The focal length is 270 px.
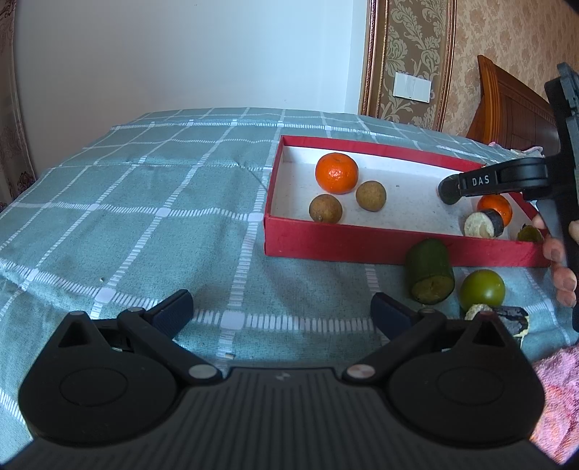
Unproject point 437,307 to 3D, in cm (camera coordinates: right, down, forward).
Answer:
(10.6, 5.4, 15.7)

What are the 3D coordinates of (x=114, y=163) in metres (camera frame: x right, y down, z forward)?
(-0.244, -0.095, 0.328)

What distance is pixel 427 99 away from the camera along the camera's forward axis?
83.0cm

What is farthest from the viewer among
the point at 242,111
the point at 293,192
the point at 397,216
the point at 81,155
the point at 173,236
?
the point at 242,111

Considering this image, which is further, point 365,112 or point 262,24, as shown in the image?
point 365,112

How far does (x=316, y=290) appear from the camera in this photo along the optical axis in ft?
0.554

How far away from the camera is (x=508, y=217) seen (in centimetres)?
21.9

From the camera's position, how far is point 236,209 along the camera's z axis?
0.243 metres

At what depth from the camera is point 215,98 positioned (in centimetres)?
78.0

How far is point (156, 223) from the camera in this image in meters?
0.220

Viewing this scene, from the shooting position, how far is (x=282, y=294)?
0.166 meters

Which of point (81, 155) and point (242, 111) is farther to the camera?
point (242, 111)

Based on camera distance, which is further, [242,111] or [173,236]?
[242,111]

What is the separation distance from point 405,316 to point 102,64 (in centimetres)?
99.2

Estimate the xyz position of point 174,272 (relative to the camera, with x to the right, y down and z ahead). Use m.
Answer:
(-0.074, 0.030, 0.175)

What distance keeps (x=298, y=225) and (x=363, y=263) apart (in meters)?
0.060

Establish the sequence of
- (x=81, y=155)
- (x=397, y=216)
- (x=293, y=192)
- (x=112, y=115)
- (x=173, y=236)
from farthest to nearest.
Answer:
(x=112, y=115), (x=81, y=155), (x=293, y=192), (x=397, y=216), (x=173, y=236)

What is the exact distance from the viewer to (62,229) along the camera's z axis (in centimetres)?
20.1

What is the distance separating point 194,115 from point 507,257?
0.635 m

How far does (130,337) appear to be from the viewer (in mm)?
77

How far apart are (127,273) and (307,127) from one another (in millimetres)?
421

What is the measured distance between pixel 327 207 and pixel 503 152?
781 mm

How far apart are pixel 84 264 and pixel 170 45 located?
78.8 centimetres
